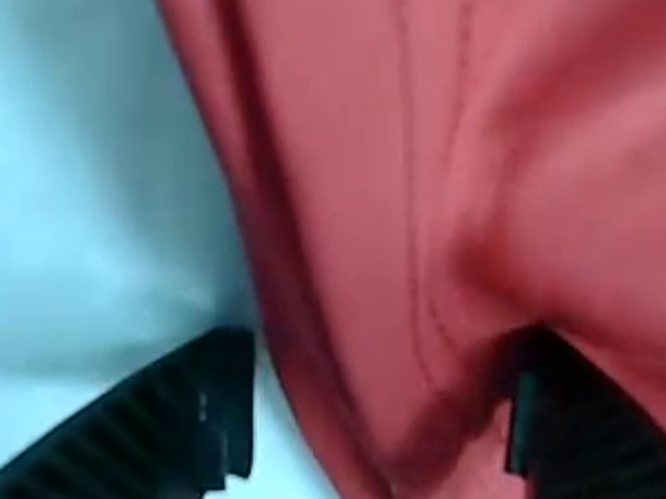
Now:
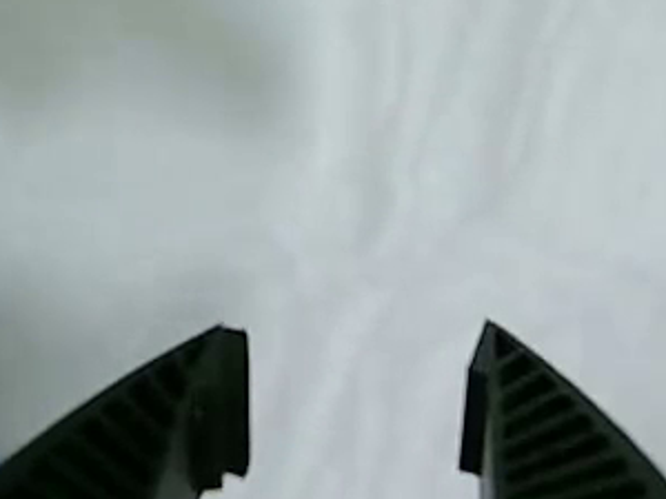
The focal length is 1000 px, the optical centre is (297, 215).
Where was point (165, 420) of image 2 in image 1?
on the gripper
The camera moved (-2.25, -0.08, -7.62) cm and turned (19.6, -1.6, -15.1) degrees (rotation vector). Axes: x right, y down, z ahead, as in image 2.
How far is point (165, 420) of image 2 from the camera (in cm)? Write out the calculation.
In image 1: it moves with the camera, so can't triangulate
Estimated depth ≈ 11.4 cm
